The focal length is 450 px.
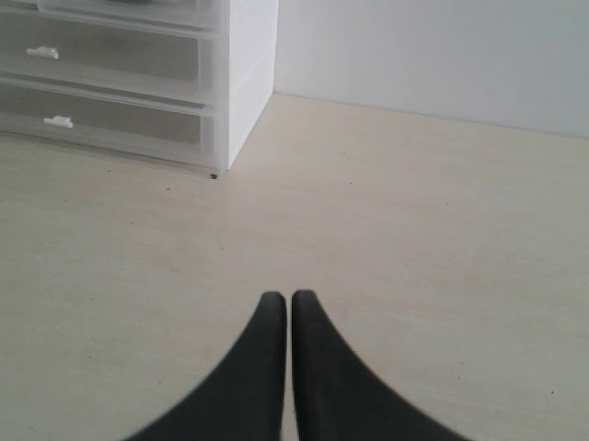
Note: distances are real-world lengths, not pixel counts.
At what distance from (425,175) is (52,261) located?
0.39 meters

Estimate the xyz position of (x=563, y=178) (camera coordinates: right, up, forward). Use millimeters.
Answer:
(328, 29, 556)

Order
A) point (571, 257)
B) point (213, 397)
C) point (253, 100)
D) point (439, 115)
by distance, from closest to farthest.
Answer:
point (213, 397) < point (571, 257) < point (253, 100) < point (439, 115)

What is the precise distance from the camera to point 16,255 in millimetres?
372

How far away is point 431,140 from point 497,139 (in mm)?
99

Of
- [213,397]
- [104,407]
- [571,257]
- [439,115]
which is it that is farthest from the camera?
[439,115]

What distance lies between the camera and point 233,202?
1.497 ft

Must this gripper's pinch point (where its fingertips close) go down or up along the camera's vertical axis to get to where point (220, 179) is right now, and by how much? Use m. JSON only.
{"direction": "up", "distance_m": 0.056}

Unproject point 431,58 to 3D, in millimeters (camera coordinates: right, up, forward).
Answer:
(184, 192, 608)

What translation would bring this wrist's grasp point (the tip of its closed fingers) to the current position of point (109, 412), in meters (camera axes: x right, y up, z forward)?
(-0.110, -0.094, 0.155)

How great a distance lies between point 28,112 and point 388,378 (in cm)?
44.8

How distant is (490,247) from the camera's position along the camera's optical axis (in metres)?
0.43

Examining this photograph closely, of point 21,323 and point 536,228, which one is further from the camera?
point 536,228

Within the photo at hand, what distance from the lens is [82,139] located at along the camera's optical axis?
50.0 centimetres

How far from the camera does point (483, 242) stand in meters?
0.44

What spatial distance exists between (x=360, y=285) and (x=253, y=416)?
323 millimetres

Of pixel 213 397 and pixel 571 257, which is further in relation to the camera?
pixel 571 257

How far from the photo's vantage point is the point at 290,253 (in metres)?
0.40

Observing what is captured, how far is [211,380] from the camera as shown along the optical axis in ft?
0.25

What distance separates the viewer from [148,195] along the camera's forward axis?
453mm

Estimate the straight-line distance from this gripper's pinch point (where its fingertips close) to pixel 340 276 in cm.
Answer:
27.1

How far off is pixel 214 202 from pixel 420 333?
0.23 metres

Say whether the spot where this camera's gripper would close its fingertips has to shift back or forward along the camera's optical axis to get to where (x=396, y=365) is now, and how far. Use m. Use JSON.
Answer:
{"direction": "forward", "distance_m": 0.199}

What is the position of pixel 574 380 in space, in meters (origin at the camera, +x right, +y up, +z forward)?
(0.199, -0.126, 0.323)

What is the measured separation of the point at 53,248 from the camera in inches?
15.06

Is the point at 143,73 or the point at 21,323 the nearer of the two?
the point at 21,323

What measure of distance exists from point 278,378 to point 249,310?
27.5cm
